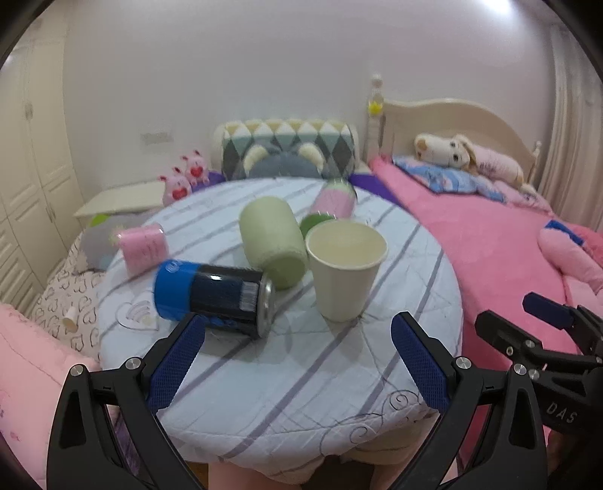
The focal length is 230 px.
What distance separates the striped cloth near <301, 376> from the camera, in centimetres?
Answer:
about 17.9 centimetres
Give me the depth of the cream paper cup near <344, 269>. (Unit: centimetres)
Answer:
about 17.2 centimetres
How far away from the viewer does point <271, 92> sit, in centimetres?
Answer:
about 102.8 centimetres
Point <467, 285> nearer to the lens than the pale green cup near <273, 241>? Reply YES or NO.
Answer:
NO
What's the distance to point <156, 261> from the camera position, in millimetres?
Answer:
about 275 millimetres
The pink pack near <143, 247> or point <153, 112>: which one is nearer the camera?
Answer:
the pink pack near <143, 247>
